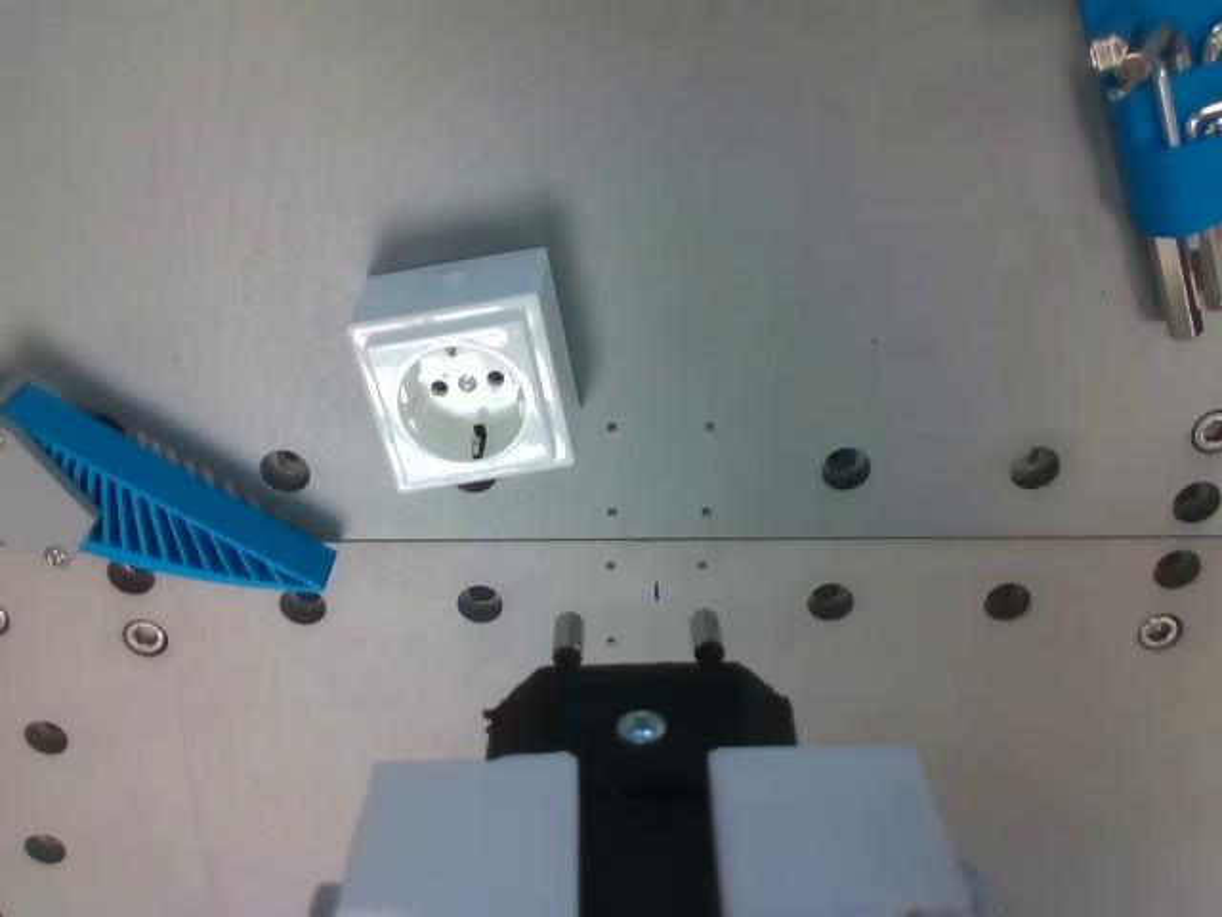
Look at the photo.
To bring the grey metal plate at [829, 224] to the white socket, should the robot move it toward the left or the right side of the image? left
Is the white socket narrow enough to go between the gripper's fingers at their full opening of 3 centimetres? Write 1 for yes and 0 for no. 0
